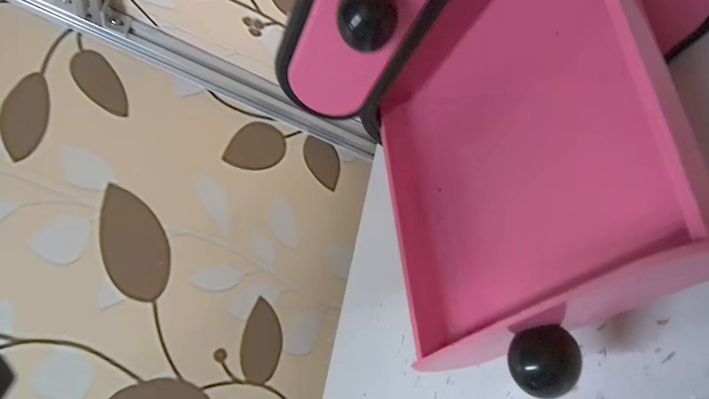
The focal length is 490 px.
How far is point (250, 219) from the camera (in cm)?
70.0
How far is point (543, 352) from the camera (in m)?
0.203
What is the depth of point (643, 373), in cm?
21.5
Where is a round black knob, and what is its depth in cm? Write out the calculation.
Pixel: (544, 355)
Edges: (509, 368), (581, 356)
Apparent size = √((581 - 509)² + (368 - 356)²) = 73 px
True size ≈ 2.9 cm
Distance from the camera = focal length · true size / apparent size = 490 · 2.9 / 73 = 19.5 cm
